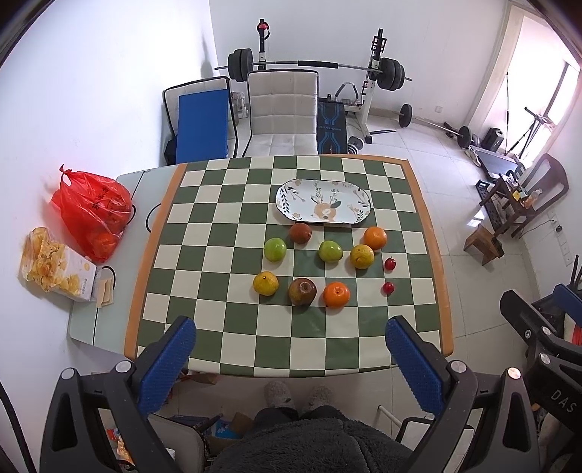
Q1. Looking at this photo, would you say pixel (345, 85) is nearer to the camera than pixel (225, 155)?
A. Yes B. No
A1. B

Q2. is pixel (391, 158) nearer to camera compared to pixel (253, 361)
A. No B. Yes
A2. A

Q3. I'd like to know which is nearer the camera: pixel (192, 136) or pixel (243, 410).
A. pixel (192, 136) B. pixel (243, 410)
A3. B

Q4. How much distance separates the camera from pixel (375, 357)?
A. 46.4 cm B. 11.7 cm C. 23.3 cm
A4. A

Q5. Based on this photo, what's the distance between pixel (243, 410) and pixel (345, 85)?
A. 130.6 cm B. 272.4 cm
A5. B

